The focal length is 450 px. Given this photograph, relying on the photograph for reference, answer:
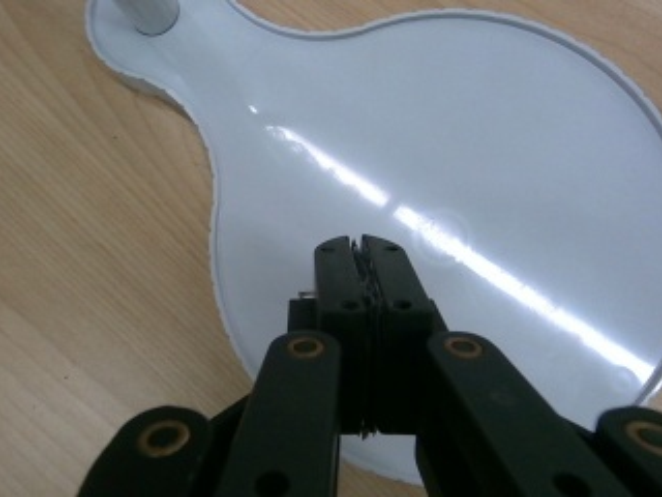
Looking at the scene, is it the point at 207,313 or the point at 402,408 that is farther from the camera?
the point at 207,313

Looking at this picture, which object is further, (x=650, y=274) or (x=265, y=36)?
(x=265, y=36)

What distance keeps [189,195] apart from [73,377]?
8.9cm

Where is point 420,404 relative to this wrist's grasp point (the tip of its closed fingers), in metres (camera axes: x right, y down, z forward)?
(0.010, 0.020, -0.035)

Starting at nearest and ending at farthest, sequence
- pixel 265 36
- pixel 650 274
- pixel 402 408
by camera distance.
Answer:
1. pixel 402 408
2. pixel 650 274
3. pixel 265 36

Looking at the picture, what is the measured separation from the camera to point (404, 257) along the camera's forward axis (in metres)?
0.109

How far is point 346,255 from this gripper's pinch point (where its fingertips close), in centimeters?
0.5

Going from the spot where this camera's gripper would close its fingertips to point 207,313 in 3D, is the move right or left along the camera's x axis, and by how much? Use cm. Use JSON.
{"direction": "left", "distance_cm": 5.5}

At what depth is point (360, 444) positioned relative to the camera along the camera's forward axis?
0.154 m

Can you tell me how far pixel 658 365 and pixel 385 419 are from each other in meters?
0.120

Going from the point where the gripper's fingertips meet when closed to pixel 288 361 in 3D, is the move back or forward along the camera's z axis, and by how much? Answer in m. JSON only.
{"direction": "back", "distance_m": 0.043}

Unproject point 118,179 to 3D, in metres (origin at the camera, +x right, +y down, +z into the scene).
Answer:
(-0.089, -0.029, 0.186)

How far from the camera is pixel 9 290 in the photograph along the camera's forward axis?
0.612ft

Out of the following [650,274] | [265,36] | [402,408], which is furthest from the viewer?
[265,36]

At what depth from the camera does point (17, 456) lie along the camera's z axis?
18.0cm

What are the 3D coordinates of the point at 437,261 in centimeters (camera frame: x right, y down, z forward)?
(3.8, 0.5, 16.1)

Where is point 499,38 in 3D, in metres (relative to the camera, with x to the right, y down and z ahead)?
(0.062, -0.077, 0.165)

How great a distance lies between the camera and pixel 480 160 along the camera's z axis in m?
0.163

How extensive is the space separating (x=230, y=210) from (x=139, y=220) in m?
0.045

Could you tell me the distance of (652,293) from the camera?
0.504ft

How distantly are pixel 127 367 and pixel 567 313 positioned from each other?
0.167 m

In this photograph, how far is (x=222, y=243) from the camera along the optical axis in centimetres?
16.7

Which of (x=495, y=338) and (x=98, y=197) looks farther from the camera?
(x=98, y=197)

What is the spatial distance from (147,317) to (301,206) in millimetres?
78

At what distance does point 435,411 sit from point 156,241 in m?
0.145

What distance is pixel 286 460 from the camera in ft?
0.162

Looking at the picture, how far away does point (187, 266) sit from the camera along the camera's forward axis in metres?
0.180
